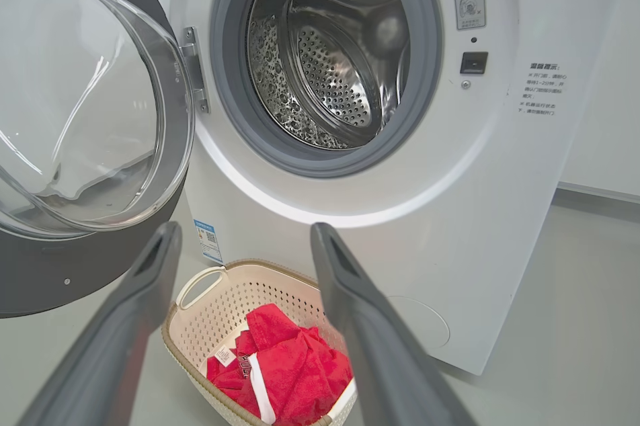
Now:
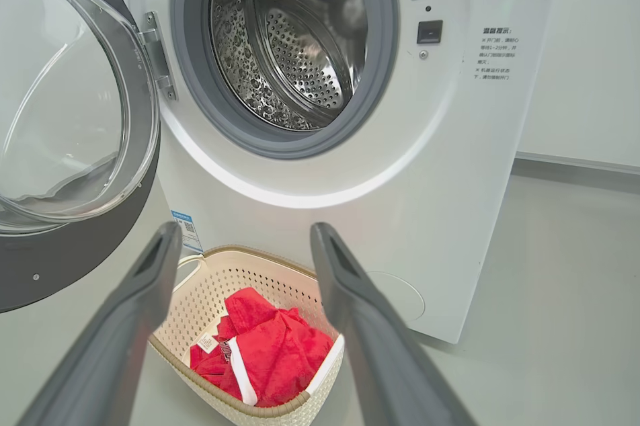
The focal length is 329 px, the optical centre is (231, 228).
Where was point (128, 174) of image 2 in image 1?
[161, 185]
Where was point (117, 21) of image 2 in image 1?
[161, 36]
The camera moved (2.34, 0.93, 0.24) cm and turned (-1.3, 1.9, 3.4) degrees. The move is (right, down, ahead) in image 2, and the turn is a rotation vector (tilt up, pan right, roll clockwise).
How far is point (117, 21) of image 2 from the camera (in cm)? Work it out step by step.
In image 1: (161, 36)
Lens distortion: small
Without the rotation = (161, 36) rotated by (1.3, -1.9, -3.4) degrees = (137, 29)
Shift in x = 137 - 117 = 20 px
Pixels from centre = 137 - 231 = -94 px
Depth = (focal length · move right - pixels from centre · move ahead) / shift = (329 · 2.34 - (-94) · 0.24) / 20 = (769.86 - (-22.56)) / 20 = 792.42 / 20 = 39.6 cm
